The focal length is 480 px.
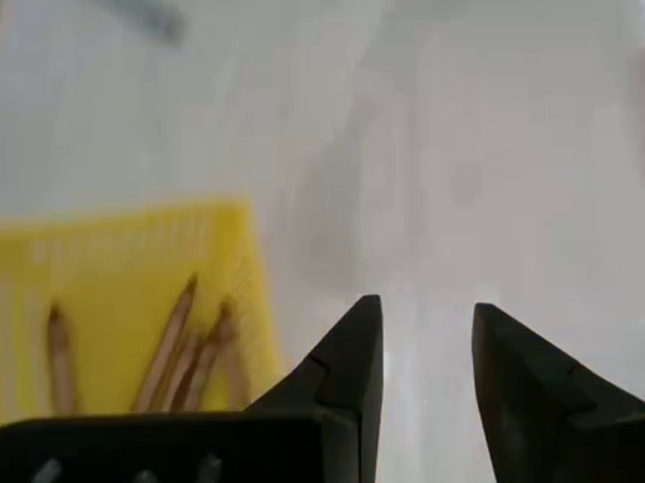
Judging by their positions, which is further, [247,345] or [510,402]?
[247,345]

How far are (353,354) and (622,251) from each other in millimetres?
361

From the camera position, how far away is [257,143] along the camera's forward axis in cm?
31.5

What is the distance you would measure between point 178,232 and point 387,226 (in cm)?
13.1

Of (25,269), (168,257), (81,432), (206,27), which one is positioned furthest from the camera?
(206,27)

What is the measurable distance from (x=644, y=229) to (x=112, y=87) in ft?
1.327

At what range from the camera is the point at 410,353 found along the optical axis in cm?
29.3

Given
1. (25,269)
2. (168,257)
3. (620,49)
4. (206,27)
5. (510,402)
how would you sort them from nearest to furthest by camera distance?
(510,402) < (25,269) < (168,257) < (206,27) < (620,49)

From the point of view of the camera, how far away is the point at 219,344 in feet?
0.870

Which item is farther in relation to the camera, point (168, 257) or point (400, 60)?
point (400, 60)

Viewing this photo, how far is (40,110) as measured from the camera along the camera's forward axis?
293 mm

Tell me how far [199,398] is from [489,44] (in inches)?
13.57

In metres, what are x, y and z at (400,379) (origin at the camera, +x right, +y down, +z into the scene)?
(0.048, 0.084, 0.287)

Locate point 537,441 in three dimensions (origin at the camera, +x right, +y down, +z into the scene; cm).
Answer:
(3.1, 2.9, 6.5)

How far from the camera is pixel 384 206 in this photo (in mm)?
320

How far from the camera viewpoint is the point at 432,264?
31.4cm

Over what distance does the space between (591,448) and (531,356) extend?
0.022m

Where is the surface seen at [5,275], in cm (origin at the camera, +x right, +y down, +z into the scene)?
(-13.4, 1.5, 22.4)

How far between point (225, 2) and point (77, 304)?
22.1 cm

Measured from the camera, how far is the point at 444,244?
32.1cm

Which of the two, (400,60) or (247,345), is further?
(400,60)

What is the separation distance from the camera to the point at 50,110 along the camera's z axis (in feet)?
0.967

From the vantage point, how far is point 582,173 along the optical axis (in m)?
0.366
